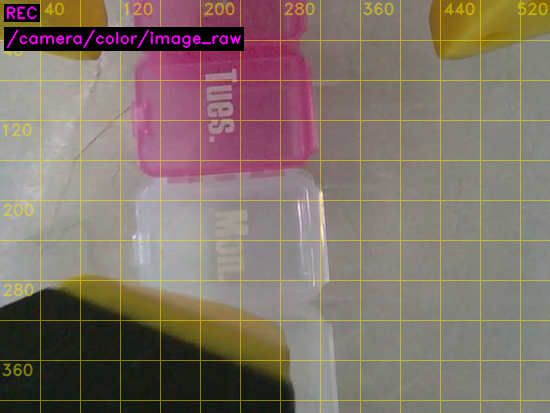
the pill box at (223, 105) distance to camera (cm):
9.3
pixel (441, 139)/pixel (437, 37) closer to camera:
pixel (437, 37)
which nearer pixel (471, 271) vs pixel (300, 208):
pixel (300, 208)
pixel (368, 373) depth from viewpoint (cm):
11.0
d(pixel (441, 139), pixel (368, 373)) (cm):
6.5
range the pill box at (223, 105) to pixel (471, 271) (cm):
7.7
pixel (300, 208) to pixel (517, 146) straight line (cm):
6.7
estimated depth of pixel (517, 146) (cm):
11.5
